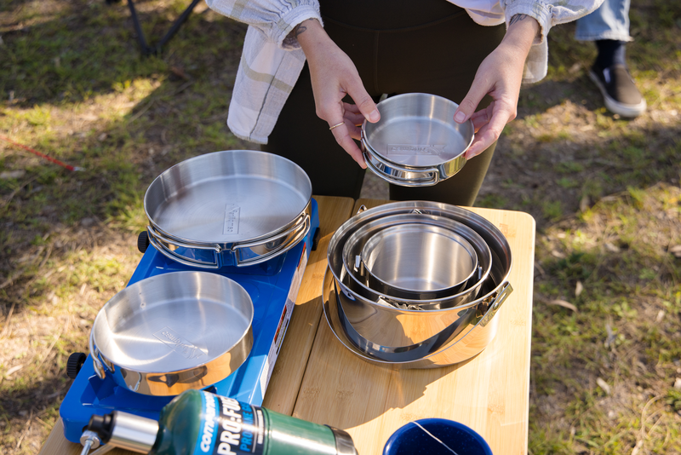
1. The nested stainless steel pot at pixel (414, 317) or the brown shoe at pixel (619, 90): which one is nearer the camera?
That would be the nested stainless steel pot.
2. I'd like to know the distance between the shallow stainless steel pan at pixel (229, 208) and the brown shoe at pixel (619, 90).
Roughly 57.4 inches.
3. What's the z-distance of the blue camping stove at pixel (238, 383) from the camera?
31.4 inches or so.
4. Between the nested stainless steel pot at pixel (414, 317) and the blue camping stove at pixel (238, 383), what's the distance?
Straight line: 8.1 inches.
